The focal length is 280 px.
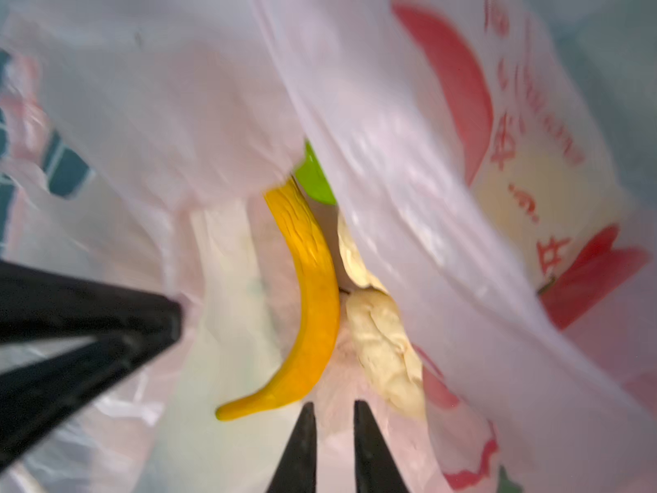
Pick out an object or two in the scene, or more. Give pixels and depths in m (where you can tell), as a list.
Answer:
- green fruit (315, 179)
- cream fruit (383, 341): 0.156 m
- yellow banana (311, 299): 0.199 m

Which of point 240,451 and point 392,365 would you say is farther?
point 240,451

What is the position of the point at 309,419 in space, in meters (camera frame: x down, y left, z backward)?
(0.048, 0.006, -0.081)

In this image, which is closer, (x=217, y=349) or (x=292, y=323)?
(x=292, y=323)

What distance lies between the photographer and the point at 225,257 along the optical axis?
26.2 centimetres

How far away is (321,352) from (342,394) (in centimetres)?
4.6

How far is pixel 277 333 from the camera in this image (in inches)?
9.42

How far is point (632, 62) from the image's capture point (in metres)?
0.166

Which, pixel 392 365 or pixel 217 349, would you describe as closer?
pixel 392 365

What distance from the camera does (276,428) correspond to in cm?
23.6

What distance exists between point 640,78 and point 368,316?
20.8 centimetres

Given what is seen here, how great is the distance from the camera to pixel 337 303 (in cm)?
20.2

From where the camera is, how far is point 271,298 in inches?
9.56

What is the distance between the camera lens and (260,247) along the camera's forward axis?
25.0 cm

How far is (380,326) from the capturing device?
15.9 cm

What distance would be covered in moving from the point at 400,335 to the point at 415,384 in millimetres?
25

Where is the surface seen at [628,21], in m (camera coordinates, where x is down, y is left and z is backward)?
(-0.126, -0.179, -0.168)

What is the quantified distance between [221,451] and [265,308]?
136mm
